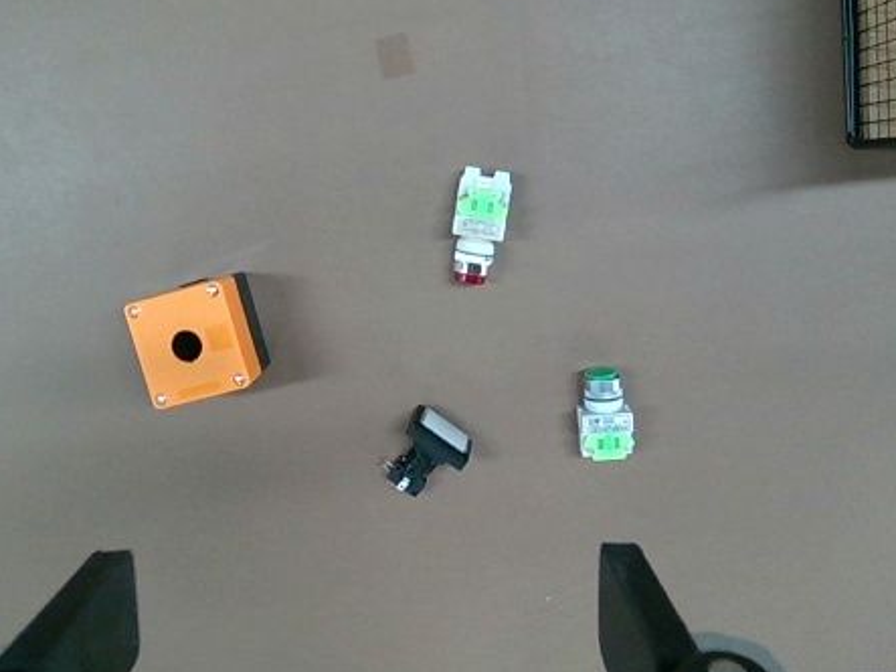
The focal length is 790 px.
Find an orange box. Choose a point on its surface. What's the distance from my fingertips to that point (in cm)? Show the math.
Where the fingertips would meet: at (373, 564), depth ~ 16.4 cm
Orange box: at (199, 339), depth ~ 54.0 cm
Ahead = object depth - fingertip depth = 54.0 - 16.4 = 37.6 cm
Right of the fingertips ~ -14.4 cm
Down from the fingertips ~ -1.3 cm
Total distance = sqrt(ahead**2 + right**2 + down**2) = sqrt(37.6**2 + (-14.4)**2 + (-1.3)**2) = 40.3 cm
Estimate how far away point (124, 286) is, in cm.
59.8
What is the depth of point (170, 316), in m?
0.534
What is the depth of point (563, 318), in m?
0.588
